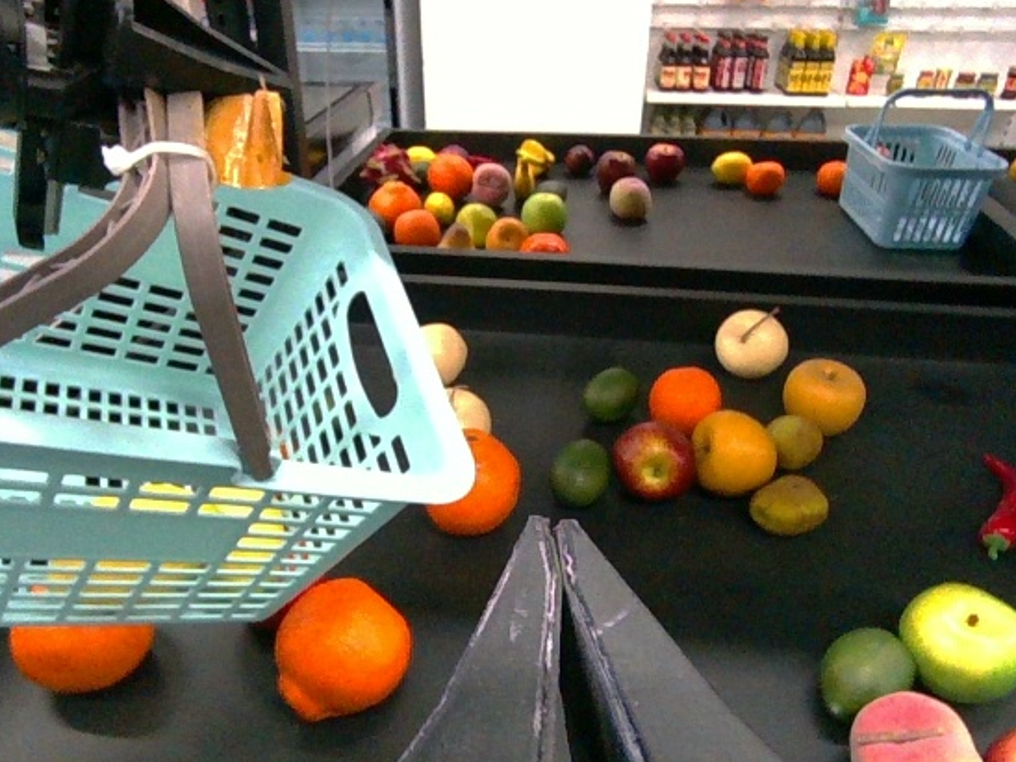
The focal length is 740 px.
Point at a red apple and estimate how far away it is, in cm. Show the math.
Location: (653, 453)
Edge pixels: (612, 460), (694, 460)
Apparent size = 694 - 612 = 82 px
Real size: about 8.1 cm
Depth = focal length * real size / apparent size = 740 * 8.1 / 82 = 73.1 cm
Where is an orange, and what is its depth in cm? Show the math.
Location: (343, 640)
Edge pixels: (274, 656), (410, 639)
Apparent size = sqrt((410 - 274)^2 + (656 - 639)^2) = 137 px
Real size: about 9.8 cm
Depth = focal length * real size / apparent size = 740 * 9.8 / 137 = 52.9 cm
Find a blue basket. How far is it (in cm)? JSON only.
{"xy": [916, 180], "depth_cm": 146.1}
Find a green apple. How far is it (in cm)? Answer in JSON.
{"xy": [970, 644], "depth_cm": 55.4}
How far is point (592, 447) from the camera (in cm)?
76.6
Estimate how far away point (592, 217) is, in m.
1.638
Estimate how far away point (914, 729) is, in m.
0.479
